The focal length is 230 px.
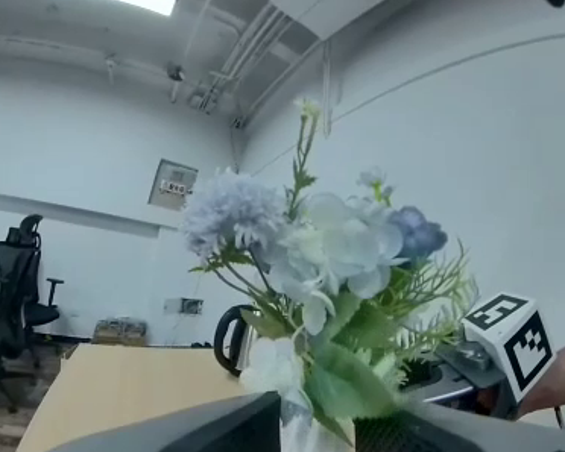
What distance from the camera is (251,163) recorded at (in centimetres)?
265.5

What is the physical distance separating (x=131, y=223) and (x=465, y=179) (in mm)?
2834

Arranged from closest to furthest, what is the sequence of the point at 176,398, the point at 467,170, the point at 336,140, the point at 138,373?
the point at 176,398 < the point at 138,373 < the point at 467,170 < the point at 336,140

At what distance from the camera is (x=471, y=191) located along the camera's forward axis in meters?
0.647

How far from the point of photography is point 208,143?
113.29 inches

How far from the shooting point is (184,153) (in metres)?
2.719

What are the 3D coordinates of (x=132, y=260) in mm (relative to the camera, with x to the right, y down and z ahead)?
(-1629, 293, 2334)

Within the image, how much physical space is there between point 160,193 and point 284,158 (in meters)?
1.487

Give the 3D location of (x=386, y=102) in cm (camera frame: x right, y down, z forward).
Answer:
(52.1, -68.7, 114.6)

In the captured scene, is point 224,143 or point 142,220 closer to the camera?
point 142,220

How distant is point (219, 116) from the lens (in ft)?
9.785

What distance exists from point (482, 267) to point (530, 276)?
0.148 m

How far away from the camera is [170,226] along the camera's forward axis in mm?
2546

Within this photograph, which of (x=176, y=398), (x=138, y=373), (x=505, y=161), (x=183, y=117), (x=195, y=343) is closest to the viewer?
(x=176, y=398)

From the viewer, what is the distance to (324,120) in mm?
1548

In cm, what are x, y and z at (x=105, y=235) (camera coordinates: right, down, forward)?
(-187.7, 0.8, 223.7)

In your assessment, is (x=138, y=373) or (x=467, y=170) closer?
(x=138, y=373)

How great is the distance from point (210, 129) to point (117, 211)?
1432 mm

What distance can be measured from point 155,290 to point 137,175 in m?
1.266

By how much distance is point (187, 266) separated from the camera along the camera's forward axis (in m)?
2.578

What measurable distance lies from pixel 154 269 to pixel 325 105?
2271 mm

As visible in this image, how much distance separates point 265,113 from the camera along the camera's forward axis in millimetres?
2728

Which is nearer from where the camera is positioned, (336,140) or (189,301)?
(336,140)
